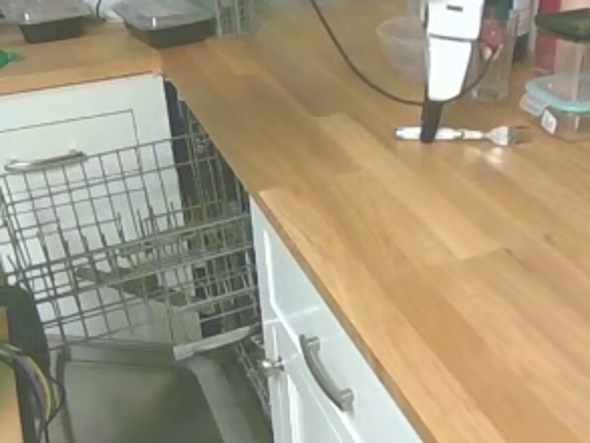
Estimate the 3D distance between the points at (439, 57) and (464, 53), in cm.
3.0
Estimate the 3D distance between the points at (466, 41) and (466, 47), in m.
0.009
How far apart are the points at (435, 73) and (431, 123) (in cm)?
12.3
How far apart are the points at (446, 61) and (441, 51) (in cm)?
1.3
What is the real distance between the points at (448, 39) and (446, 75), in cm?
4.4
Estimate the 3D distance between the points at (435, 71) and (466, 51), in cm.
4.4
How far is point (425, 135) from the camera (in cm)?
109.2
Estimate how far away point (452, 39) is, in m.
0.96
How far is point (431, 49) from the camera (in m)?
0.95
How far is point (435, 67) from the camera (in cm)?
96.2
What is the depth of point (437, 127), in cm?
108.2
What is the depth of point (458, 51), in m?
0.96
